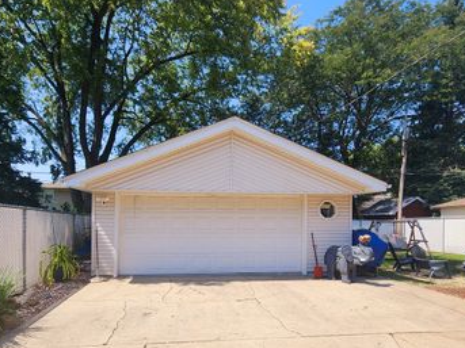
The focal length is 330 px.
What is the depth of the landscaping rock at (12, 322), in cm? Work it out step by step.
Opposite edges: (3, 322), (19, 322)
Real size ≈ 24.3 cm
Size in pixels = 19 - 3 = 16 px
Depth = focal length · real size / size in pixels = 330 · 24.3 / 16 = 501.2 cm
